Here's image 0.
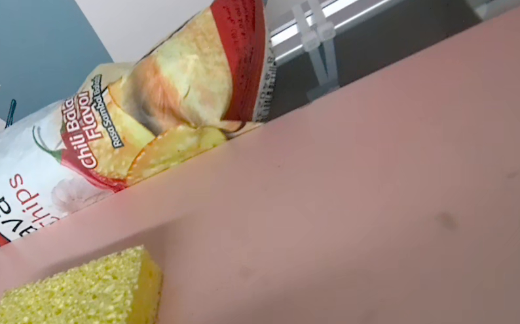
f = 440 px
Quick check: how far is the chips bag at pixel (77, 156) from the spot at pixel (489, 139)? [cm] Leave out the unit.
16.3
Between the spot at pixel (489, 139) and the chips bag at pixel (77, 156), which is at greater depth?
chips bag at pixel (77, 156)
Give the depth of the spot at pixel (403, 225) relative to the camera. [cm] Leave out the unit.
14.7
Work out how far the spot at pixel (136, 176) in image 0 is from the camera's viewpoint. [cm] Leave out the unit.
22.2
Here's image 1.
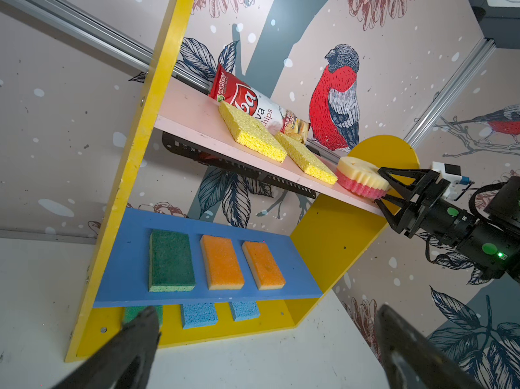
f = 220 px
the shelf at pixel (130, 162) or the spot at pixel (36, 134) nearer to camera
shelf at pixel (130, 162)
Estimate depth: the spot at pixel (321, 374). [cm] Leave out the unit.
56.5
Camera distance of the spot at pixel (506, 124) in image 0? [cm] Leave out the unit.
16.5
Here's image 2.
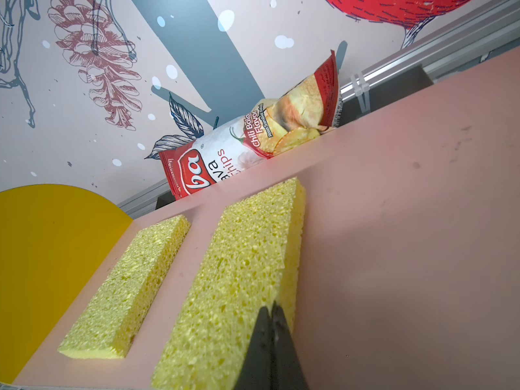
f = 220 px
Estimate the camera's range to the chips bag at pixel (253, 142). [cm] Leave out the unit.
24.0
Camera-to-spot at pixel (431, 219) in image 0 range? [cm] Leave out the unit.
14.5
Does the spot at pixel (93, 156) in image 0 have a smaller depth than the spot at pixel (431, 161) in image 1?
Yes.
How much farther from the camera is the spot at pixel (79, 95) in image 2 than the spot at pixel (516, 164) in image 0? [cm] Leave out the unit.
21.2
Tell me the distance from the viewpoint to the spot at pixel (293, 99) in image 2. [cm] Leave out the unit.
21.7
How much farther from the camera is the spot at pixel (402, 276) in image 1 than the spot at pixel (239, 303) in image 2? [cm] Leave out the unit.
63.9
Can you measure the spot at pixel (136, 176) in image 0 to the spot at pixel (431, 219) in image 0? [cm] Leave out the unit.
13.4
